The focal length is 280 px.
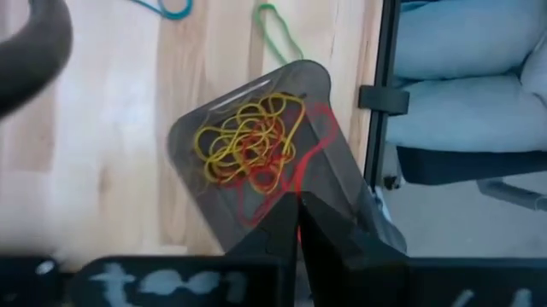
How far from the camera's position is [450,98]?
581 millimetres

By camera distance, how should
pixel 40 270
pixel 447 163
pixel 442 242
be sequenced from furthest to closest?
1. pixel 442 242
2. pixel 447 163
3. pixel 40 270

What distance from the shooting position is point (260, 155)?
0.960ft

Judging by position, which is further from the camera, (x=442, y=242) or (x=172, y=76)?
(x=442, y=242)

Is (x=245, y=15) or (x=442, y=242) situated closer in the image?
(x=245, y=15)

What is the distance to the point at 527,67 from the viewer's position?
551 mm

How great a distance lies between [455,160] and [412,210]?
0.61 metres

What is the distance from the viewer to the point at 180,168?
284 millimetres

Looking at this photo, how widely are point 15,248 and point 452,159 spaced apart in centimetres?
77.2

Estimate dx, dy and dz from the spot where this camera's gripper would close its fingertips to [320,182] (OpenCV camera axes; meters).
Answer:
(0.040, 0.011, 0.198)

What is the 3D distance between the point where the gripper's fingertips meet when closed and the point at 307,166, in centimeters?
19.7

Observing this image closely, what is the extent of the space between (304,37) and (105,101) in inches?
8.35

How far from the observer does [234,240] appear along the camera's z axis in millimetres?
297

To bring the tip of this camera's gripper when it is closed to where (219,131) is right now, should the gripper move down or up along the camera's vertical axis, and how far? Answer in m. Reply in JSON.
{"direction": "up", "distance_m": 0.044}

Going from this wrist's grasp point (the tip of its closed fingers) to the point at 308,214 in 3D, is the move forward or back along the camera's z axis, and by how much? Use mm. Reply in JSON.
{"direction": "back", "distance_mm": 22}

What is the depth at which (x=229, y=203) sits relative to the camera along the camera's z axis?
29.3 centimetres

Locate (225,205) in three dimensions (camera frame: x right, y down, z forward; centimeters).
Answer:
(-5.3, 5.3, 29.3)

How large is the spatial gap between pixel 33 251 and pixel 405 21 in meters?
0.70

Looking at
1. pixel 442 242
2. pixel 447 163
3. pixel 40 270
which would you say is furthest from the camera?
pixel 442 242

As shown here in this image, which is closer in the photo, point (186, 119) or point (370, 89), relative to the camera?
point (186, 119)

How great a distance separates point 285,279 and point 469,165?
2.509 feet

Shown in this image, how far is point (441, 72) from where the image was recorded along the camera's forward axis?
598 mm

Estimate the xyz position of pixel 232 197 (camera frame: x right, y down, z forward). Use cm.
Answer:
(-4.6, 4.4, 29.4)

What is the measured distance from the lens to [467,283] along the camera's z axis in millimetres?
37

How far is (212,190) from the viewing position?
0.29 metres

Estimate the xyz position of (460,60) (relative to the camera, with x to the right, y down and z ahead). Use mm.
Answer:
(386, -201, 572)

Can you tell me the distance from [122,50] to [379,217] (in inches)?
12.14
